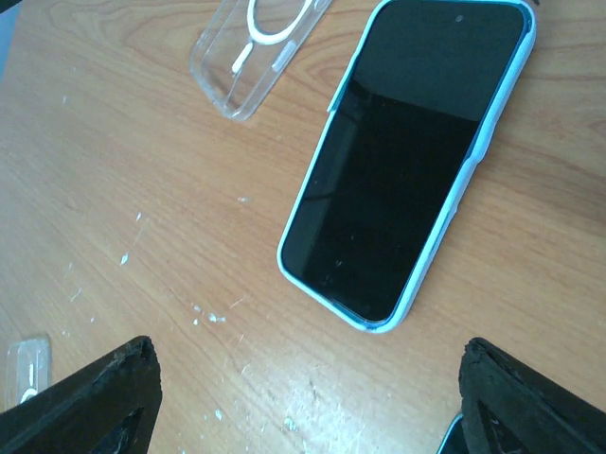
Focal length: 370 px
Which side edge of the image is the light-blue case at [526, 42] not close to, left or right? Answer in JSON.
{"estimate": "left"}
Measuring the phone at [432, 73]'s sideways offset from the gripper along the camera's right-to-left axis, is it negative or positive? Answer in JSON.
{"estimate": "negative"}
